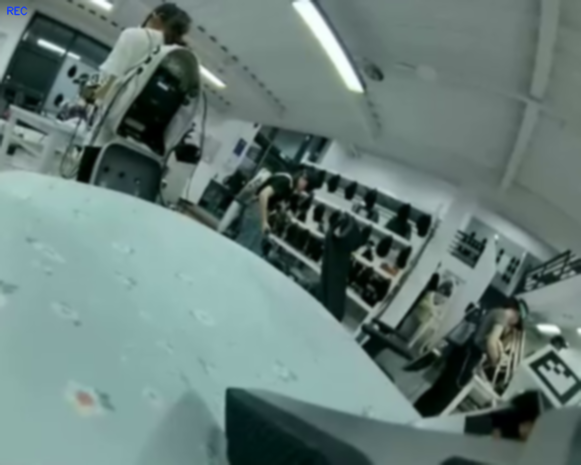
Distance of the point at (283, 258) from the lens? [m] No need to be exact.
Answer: 3.8 m
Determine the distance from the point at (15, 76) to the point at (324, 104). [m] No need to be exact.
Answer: 5.5 m
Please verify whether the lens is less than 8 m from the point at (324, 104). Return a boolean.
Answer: true
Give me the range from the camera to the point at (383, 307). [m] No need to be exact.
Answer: 3.2 m
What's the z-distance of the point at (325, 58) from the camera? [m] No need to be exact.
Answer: 2.9 m
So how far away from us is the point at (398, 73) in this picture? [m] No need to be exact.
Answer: 2.6 m
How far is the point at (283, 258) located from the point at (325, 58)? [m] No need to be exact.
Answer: 2.7 m
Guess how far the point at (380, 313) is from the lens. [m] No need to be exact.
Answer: 3.2 m
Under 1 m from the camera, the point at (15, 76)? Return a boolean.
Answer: false
